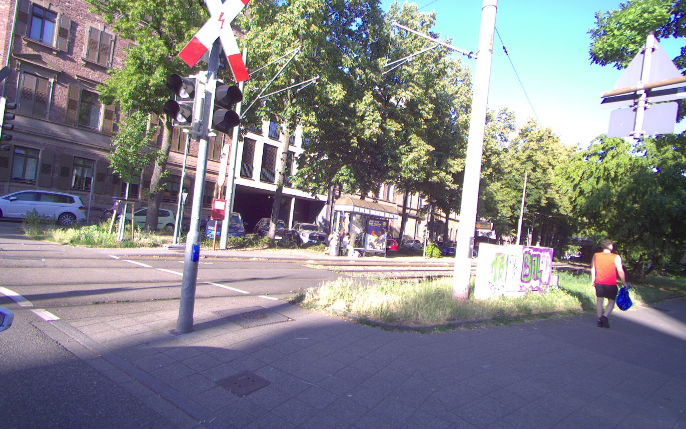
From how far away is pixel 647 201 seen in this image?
18.7m

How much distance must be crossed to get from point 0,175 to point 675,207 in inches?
1402

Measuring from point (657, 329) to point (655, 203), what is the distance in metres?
16.6

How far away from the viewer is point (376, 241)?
20468 mm

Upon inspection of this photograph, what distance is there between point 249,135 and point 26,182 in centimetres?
1489

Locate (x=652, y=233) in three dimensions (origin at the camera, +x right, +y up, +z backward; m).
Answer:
(18.45, -0.56, -21.13)

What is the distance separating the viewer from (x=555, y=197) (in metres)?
38.8

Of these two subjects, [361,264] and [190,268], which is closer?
[190,268]

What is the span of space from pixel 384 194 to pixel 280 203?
29244mm

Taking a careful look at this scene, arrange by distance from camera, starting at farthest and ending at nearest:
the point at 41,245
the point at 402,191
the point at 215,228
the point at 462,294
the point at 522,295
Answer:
the point at 402,191 > the point at 215,228 > the point at 41,245 > the point at 522,295 > the point at 462,294

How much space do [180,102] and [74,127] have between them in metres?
23.1

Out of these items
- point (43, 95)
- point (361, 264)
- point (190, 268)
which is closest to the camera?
point (190, 268)

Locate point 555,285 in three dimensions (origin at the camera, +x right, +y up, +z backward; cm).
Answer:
(593, -167, -993)

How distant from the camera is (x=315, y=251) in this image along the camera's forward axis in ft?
61.2

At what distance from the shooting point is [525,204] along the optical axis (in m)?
42.4

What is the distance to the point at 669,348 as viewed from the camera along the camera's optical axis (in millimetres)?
6592

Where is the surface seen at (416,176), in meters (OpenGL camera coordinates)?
(4.55, 2.93, -22.44)

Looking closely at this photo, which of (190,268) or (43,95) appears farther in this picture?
(43,95)

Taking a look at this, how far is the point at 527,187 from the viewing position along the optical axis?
4053cm

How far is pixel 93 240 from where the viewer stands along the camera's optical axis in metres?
11.0

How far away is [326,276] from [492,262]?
4.61 m

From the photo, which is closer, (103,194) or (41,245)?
(41,245)

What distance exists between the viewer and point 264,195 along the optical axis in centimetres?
3694
